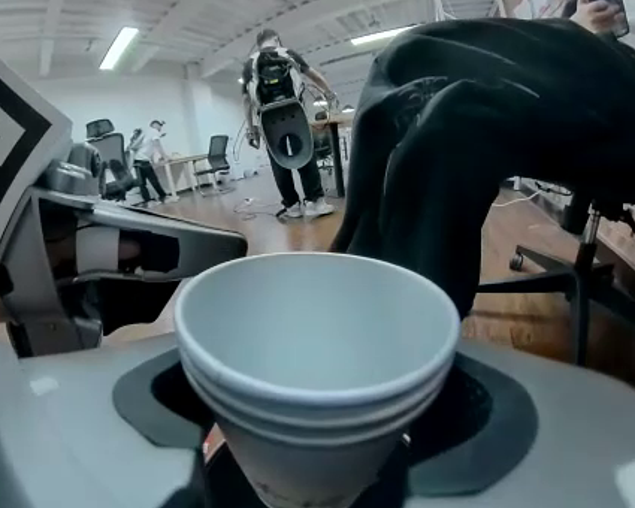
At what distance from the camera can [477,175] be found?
0.20 meters

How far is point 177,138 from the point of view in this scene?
3.36 metres

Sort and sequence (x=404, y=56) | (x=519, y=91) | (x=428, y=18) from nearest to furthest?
(x=519, y=91) < (x=404, y=56) < (x=428, y=18)

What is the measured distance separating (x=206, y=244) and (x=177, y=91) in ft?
15.96

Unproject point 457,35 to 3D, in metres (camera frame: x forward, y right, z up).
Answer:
(0.164, 0.170, 0.252)

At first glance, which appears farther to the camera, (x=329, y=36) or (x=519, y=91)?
(x=329, y=36)

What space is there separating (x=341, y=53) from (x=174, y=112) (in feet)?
11.34

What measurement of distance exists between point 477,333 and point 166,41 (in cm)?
425.7

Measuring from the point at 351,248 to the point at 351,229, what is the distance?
1.11 inches

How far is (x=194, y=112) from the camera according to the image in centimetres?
345.5

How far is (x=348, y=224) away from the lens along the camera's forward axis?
1.019 ft

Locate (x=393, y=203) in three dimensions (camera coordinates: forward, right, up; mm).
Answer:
(250, 89, 57)

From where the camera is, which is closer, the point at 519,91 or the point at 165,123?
the point at 519,91

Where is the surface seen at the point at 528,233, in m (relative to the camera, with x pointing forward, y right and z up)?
(0.895, 1.067, 0.060)

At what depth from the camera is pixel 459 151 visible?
192mm

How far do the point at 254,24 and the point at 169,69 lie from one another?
1.83 meters

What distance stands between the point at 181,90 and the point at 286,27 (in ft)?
7.48

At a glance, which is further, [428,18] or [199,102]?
[199,102]

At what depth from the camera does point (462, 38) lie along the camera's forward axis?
16.2 cm

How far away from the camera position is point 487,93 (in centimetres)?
16.4

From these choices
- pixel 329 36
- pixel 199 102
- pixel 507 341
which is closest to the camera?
pixel 507 341

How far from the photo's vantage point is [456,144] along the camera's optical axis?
0.619 ft

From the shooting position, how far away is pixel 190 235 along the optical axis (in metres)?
0.12
